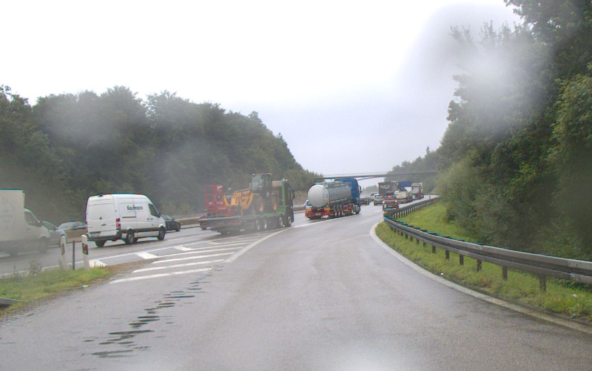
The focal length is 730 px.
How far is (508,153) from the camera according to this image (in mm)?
28423

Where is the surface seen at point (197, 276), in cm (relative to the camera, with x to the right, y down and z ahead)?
(-241, 212, 1801)

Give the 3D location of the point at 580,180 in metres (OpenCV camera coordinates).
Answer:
(5.68, -0.10, 14.15)

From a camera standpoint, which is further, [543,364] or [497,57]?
[497,57]

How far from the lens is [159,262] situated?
2310 centimetres

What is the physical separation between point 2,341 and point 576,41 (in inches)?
689

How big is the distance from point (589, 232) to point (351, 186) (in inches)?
2372

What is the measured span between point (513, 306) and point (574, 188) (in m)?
4.30

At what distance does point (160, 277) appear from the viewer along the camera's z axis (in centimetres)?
1793

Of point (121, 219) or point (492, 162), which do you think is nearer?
point (492, 162)

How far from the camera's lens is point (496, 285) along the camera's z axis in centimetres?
1319

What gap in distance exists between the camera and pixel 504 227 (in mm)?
26015

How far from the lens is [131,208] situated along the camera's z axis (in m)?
40.3

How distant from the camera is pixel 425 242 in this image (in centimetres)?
2486

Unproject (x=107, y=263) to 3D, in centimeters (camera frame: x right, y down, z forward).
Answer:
(-608, 240, 2396)

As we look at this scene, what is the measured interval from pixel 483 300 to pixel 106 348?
6206 mm

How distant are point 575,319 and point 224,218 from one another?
113 feet

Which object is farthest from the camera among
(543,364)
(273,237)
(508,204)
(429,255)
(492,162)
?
(273,237)

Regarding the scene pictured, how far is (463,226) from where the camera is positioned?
4118 cm

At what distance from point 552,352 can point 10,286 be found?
12548mm

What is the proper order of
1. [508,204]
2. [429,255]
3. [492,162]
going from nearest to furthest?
[429,255]
[508,204]
[492,162]

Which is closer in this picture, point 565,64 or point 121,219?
point 565,64

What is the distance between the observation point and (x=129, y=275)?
18.8 metres
